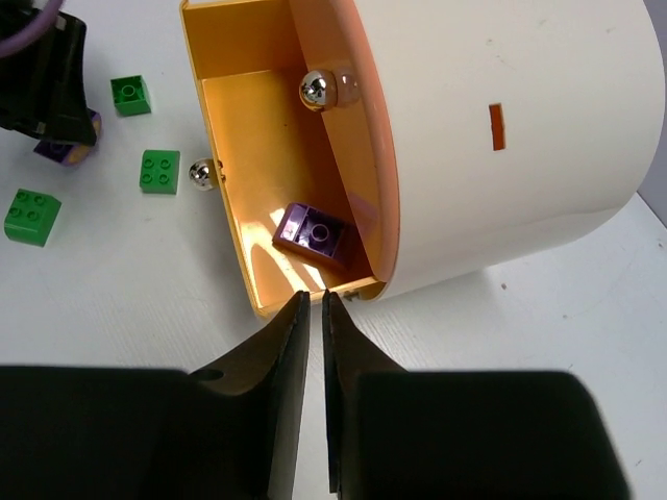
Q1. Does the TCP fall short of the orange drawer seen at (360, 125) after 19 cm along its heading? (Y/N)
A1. N.

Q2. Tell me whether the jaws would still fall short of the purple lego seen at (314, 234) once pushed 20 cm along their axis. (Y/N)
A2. N.

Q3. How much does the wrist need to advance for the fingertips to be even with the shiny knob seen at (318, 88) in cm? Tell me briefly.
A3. 13 cm along the approach axis.

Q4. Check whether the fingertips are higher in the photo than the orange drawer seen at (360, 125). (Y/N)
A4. N.

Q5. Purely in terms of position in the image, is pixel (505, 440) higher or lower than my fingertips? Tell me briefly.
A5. Pixel (505, 440) is lower in the image.

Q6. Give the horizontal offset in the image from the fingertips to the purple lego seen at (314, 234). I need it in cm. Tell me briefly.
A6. That's 1 cm to the left.

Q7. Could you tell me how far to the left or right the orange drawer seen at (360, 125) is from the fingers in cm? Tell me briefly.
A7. Roughly 2 cm to the right for the orange drawer seen at (360, 125).

